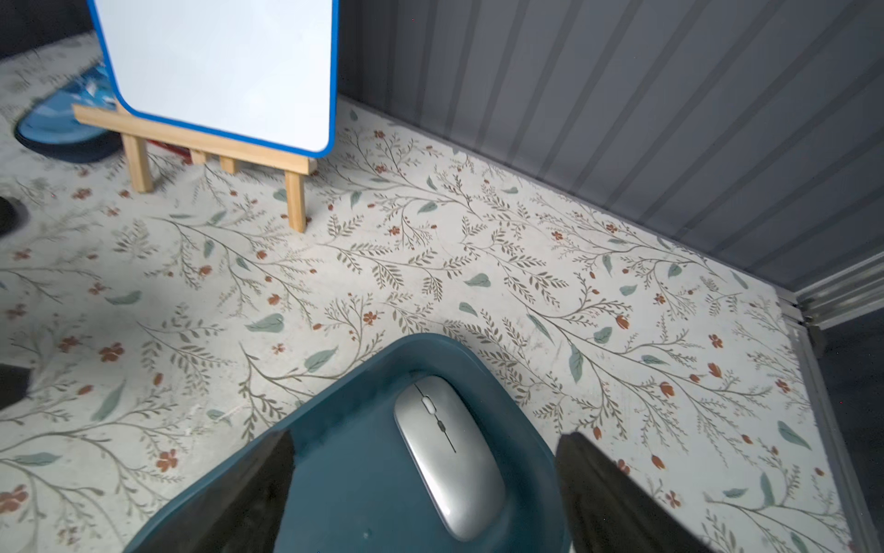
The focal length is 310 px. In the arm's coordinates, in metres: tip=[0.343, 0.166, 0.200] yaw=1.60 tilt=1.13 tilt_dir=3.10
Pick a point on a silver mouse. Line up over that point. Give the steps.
Silver mouse: at (450, 455)
Where the gripper would land: (394, 496)
Gap right in the image: about 0.039 m
Gap up in the image: about 0.024 m
Image right, in the arm's axes = (cos(yaw), sin(yaw)) = (cos(1.60), sin(1.60)) = (-0.029, 1.000)
Image up, in the arm's axes = (-sin(yaw), cos(yaw)) = (-1.000, -0.029)
Move = gap right * image right + gap up * image up = 0.039 * (-0.029, 1.000) + 0.024 * (-1.000, -0.029) = (-0.025, 0.038) m
Target = tip + move = (0.343, 0.166) + (-0.025, 0.038) = (0.318, 0.204) m
Distance to move = sqrt((-0.025)^2 + 0.038^2) = 0.045 m
Lined up before the move (within 0.02 m)? 0.045 >= 0.02, so no
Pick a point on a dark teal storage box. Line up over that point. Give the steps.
Dark teal storage box: at (344, 478)
Where the gripper would land: (394, 496)
Gap right in the image: about -0.040 m
Gap up in the image: about 0.010 m
Image right, in the arm's axes = (cos(yaw), sin(yaw)) = (cos(1.60), sin(1.60)) = (-0.029, 1.000)
Image up, in the arm's axes = (-sin(yaw), cos(yaw)) = (-1.000, -0.029)
Move = gap right * image right + gap up * image up = -0.040 * (-0.029, 1.000) + 0.010 * (-1.000, -0.029) = (-0.009, -0.040) m
Target = tip + move = (0.343, 0.166) + (-0.009, -0.040) = (0.334, 0.126) m
Distance to move = sqrt((-0.009)^2 + (-0.040)^2) = 0.041 m
Lined up before the move (within 0.02 m)? 0.041 >= 0.02, so no
